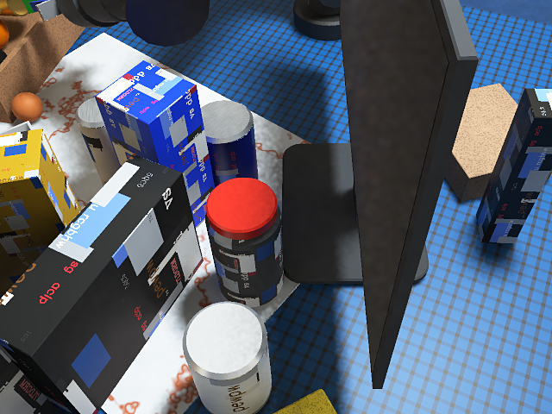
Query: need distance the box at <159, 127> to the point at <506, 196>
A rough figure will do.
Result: 37 centimetres
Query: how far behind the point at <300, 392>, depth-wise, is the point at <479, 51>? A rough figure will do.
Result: 34 centimetres
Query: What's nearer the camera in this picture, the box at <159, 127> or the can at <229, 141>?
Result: the box
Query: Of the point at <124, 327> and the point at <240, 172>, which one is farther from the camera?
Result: the point at <240, 172>
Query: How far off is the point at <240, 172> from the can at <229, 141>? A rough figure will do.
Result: 6 centimetres
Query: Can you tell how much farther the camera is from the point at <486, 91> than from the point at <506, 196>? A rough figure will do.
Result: 17 centimetres
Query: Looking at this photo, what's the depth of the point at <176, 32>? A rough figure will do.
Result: 62 centimetres
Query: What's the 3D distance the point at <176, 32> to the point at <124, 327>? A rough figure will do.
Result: 32 centimetres
